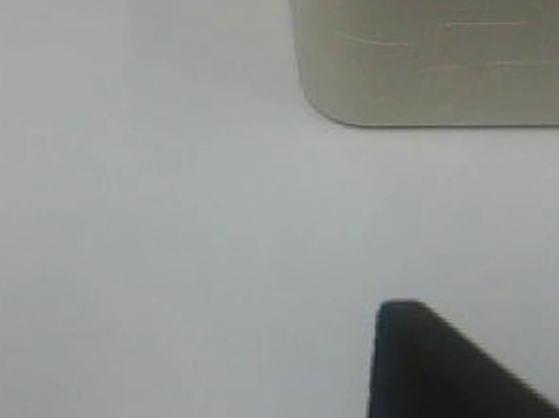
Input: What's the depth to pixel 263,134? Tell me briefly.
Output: About 46.6 cm.
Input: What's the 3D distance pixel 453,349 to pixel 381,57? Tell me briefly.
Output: About 33.1 cm apart.
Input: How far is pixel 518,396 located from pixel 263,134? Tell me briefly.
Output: approx 37.3 cm
